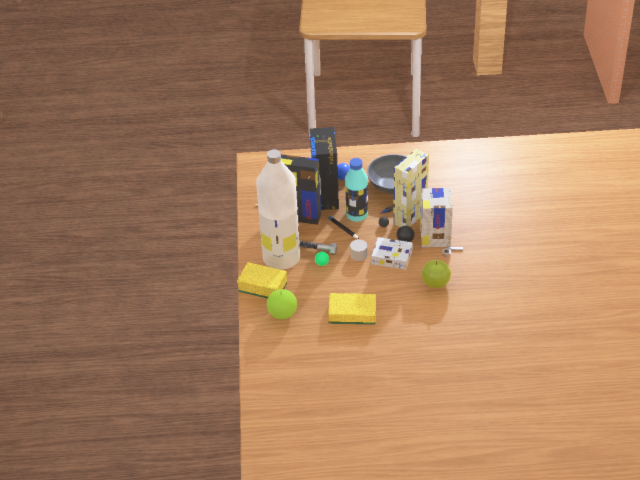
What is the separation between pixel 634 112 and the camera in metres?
4.838

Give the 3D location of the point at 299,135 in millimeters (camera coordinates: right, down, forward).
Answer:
(-76, -387, 4805)

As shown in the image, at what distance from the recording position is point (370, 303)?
9.444 ft

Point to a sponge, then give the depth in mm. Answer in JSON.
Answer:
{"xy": [352, 308], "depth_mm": 2869}

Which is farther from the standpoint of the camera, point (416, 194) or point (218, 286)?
point (218, 286)

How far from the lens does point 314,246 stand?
3.040 meters

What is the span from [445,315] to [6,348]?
1.743m

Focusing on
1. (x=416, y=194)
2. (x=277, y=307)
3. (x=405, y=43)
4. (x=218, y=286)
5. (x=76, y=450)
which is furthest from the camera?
(x=405, y=43)

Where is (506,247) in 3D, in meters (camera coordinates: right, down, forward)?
(0.437, 0.018, 3.039)

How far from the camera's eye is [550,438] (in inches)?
103.49

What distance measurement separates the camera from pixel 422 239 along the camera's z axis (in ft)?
9.943

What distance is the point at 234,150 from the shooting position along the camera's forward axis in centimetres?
475.3

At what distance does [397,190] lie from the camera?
9.937 ft

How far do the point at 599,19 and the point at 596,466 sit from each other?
273.2 centimetres

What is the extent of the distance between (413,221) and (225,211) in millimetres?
1512

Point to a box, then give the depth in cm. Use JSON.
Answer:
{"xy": [392, 253], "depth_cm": 299.8}

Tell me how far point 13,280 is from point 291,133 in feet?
3.848

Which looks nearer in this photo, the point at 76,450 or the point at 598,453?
the point at 598,453

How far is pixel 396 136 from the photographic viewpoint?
4.781 m
